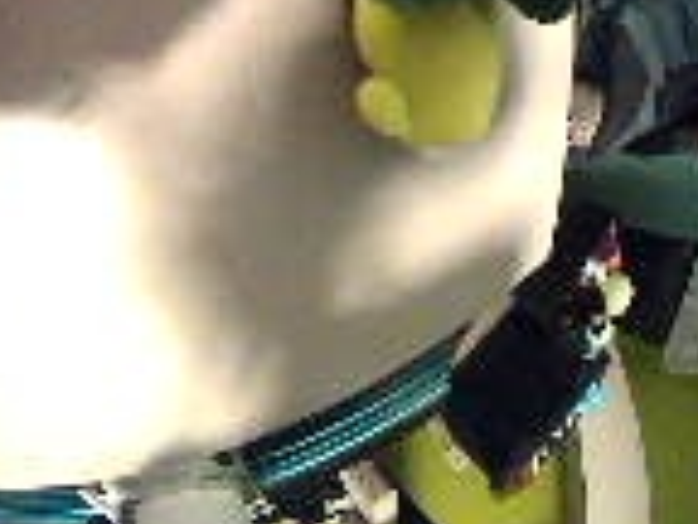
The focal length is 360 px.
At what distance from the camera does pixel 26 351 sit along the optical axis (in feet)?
0.423

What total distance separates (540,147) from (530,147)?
17 millimetres

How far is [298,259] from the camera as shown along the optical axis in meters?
0.174

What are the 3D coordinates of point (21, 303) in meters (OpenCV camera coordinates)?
(-0.124, 0.031, 0.117)

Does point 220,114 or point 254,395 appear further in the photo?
point 254,395

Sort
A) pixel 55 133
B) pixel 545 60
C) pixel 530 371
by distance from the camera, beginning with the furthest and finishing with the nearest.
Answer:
1. pixel 530 371
2. pixel 545 60
3. pixel 55 133

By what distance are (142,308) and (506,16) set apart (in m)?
0.245

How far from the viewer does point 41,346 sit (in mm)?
131

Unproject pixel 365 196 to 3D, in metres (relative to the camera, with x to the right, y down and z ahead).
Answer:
(0.009, -0.031, 0.177)

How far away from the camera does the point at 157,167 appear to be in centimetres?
11.6

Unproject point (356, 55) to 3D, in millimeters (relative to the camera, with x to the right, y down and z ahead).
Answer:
(5, -84, 134)

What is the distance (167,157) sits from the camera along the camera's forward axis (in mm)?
116

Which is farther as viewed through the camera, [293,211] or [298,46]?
[293,211]

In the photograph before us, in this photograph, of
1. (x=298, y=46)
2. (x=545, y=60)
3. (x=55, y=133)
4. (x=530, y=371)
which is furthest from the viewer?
(x=530, y=371)

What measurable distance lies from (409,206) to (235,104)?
11.2cm

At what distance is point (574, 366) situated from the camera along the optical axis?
2.832 ft

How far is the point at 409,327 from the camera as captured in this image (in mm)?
261

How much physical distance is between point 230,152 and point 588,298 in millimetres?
1126

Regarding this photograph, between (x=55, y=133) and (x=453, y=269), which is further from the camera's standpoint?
(x=453, y=269)

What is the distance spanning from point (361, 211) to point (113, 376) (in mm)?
142

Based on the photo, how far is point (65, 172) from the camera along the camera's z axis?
0.100m

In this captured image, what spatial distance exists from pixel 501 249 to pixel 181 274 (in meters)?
0.233

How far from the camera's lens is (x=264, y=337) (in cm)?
19.0
